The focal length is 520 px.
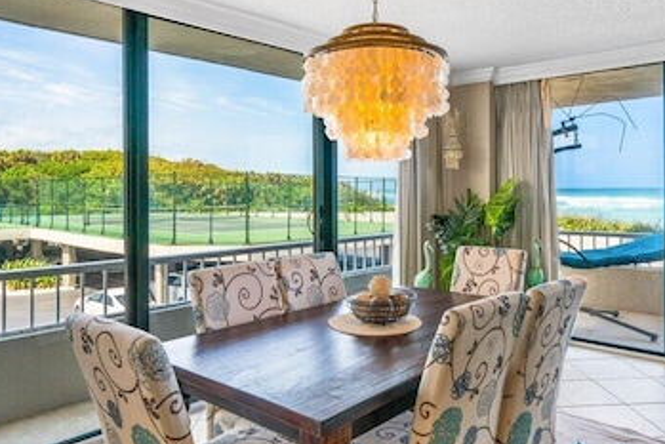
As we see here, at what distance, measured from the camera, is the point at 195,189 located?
133 inches

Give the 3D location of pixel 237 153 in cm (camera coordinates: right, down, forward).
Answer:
(-63, -48, 358)

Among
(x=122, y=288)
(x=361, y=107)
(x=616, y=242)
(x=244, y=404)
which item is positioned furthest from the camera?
(x=616, y=242)

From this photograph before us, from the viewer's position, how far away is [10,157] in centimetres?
277

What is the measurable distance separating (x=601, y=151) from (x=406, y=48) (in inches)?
137

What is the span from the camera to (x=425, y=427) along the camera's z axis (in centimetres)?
147

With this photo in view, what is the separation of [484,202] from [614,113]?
1.45 m

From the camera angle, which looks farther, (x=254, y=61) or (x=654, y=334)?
(x=654, y=334)

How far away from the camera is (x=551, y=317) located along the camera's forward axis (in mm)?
1773

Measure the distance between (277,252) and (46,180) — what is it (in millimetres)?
1803

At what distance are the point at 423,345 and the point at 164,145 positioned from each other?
2001mm

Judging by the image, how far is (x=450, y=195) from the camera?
16.4 ft

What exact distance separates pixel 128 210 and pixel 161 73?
0.83 m

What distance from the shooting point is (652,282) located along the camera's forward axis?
4832 millimetres

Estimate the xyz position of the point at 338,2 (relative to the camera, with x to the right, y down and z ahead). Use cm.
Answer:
(5, -132, 302)

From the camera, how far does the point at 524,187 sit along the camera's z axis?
4.55 metres

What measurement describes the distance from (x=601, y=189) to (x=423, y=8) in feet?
9.38

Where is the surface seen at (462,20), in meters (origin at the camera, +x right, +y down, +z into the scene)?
(0.86, -1.33, 3.25)

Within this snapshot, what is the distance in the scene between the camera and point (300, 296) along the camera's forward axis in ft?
8.90

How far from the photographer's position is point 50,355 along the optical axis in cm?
325

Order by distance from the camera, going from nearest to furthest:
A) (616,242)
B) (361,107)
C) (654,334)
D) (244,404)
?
(244,404) < (361,107) < (654,334) < (616,242)

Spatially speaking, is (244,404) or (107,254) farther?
(107,254)

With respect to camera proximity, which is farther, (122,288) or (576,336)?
(576,336)
